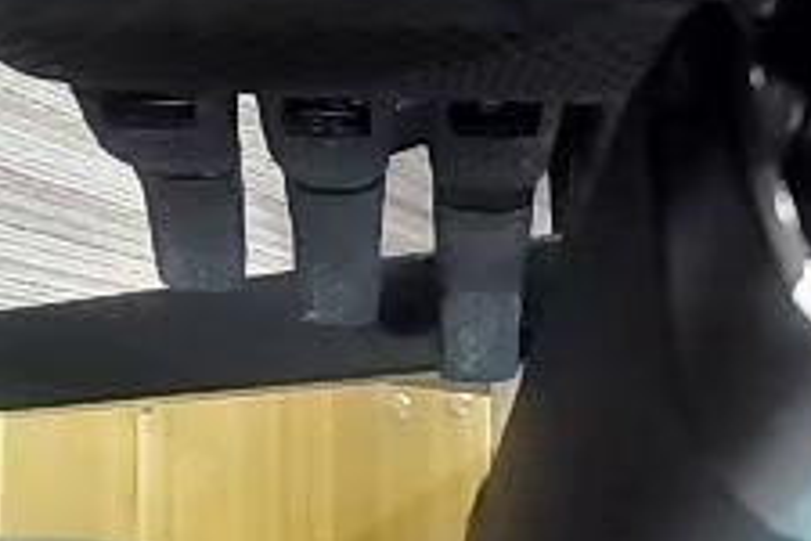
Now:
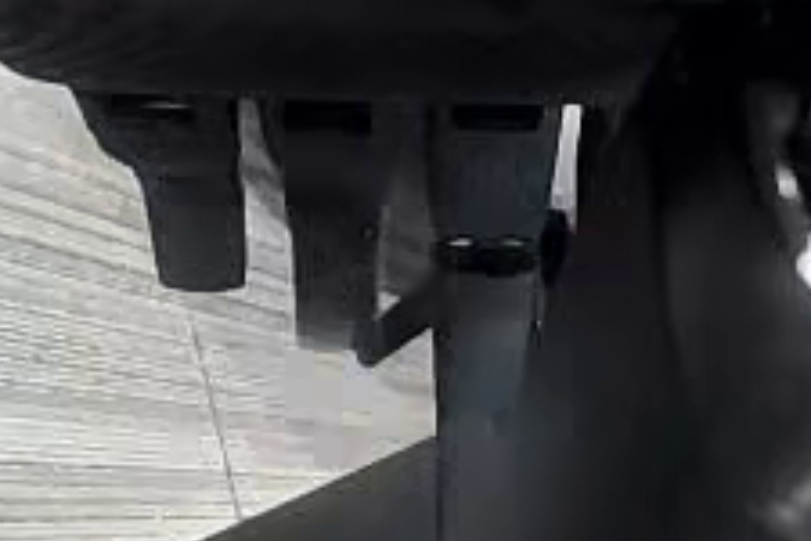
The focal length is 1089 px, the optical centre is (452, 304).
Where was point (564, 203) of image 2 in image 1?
hidden
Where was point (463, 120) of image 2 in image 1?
on the gripper
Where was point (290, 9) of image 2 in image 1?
on the gripper
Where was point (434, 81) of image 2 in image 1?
on the gripper
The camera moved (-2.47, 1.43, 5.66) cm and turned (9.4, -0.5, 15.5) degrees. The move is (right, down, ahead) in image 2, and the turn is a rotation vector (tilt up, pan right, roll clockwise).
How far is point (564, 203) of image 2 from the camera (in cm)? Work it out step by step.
In image 1: hidden, so can't triangulate
Estimated depth ≈ 15.3 cm
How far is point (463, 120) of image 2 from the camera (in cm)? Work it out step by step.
In image 1: it moves with the camera, so can't triangulate
Estimated depth ≈ 11.7 cm
